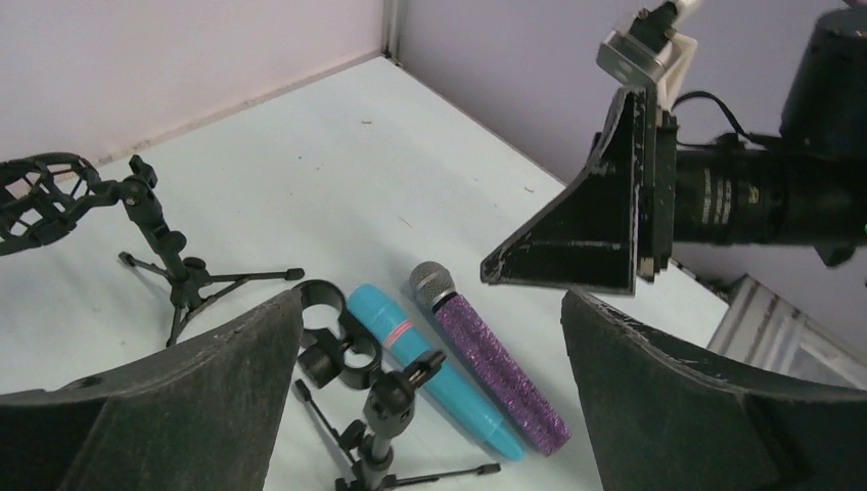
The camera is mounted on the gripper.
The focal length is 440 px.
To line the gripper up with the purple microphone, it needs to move 65 mm right.
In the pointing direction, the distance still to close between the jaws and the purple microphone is 111 mm.
